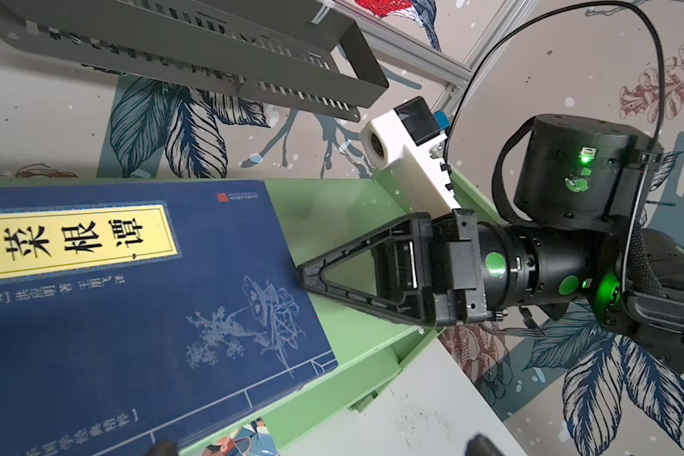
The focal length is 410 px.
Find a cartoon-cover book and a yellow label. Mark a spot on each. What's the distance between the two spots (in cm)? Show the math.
Cartoon-cover book: pixel (242, 453), depth ≈ 34.4 cm
Yellow label: pixel (27, 242), depth ≈ 19.0 cm
Offset across the image ≈ 18.7 cm
Depth offset = 34.4 − 19.0 = 15.4 cm
Straight-line distance = √(offset across the image² + depth offset²) = √(18.7² + 15.4²) = 24.2 cm
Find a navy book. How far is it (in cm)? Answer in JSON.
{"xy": [112, 308], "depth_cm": 19.7}
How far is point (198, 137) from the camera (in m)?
0.626
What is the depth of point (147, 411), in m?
0.184
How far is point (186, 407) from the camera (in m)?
0.195
